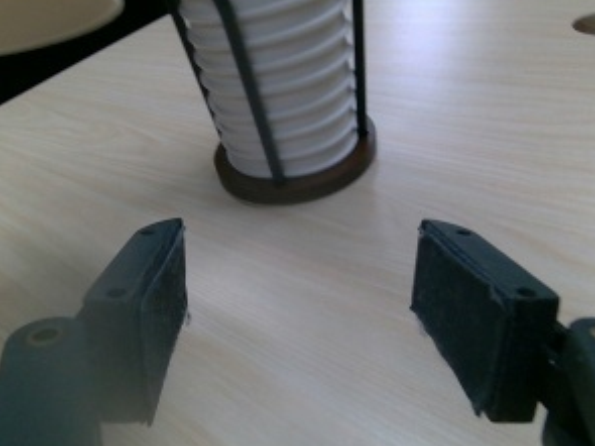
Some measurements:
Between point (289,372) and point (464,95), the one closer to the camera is point (289,372).
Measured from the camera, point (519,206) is 22.7 centimeters away.
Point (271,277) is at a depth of 21.9 centimeters.
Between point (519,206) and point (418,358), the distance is 10.2 centimeters.
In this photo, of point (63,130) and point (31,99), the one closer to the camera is point (63,130).
